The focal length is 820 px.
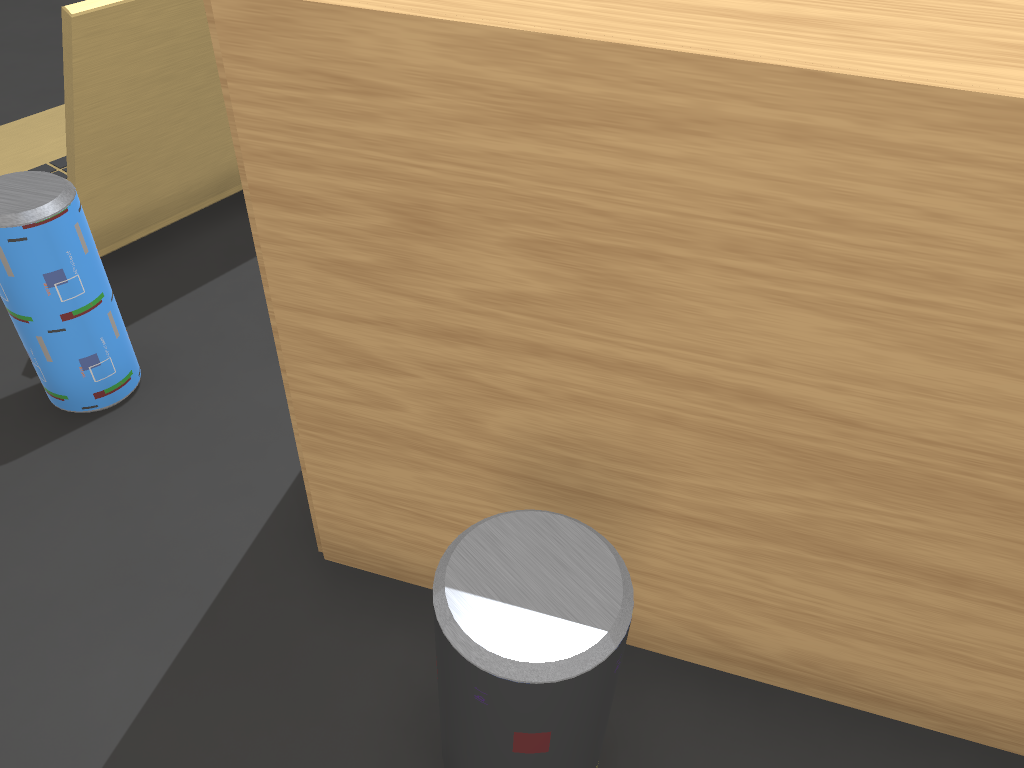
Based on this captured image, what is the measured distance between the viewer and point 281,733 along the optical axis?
13.82 inches

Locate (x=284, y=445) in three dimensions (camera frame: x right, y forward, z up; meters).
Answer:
(-0.132, 0.476, -0.036)

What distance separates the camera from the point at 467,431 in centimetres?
32.5

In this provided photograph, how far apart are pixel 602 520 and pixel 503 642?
0.10 m

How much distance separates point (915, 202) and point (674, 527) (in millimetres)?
157

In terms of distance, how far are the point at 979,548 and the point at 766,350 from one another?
0.360 ft

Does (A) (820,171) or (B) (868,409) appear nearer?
(A) (820,171)

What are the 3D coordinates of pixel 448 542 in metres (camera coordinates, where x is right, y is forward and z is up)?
(-0.029, 0.377, -0.073)

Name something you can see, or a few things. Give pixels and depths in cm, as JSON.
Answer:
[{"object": "can", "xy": [528, 641], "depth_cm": 25.1}]

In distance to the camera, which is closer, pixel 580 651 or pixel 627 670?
pixel 580 651

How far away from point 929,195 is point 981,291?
0.111 ft

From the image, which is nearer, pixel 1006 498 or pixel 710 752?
pixel 1006 498

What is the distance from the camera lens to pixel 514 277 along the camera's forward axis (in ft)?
0.89

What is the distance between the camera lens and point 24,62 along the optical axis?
88.0 cm

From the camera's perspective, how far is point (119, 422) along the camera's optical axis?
1.593ft

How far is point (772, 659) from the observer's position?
362 millimetres

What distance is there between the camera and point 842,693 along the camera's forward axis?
36.3 centimetres

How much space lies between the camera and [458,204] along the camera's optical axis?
0.26 meters
